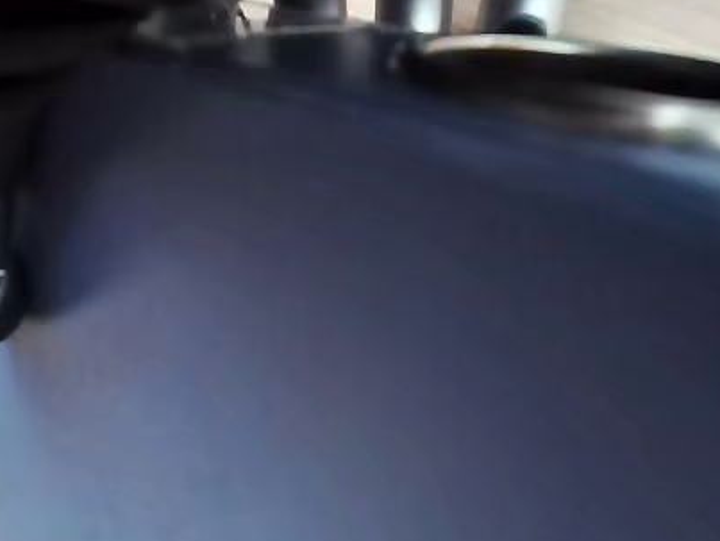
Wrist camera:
Compute the depth of pixel (377, 316) in camera coordinates. (in cm) 6.2cm
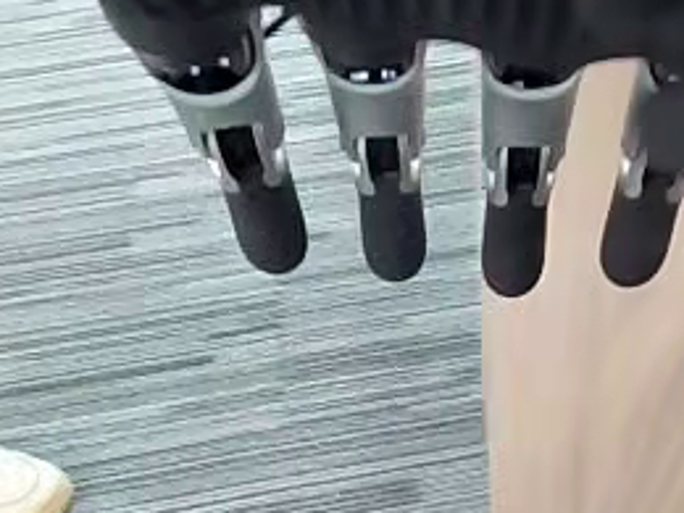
Compute the depth of pixel (9, 274) in camera coordinates. (in cm) 93.5cm
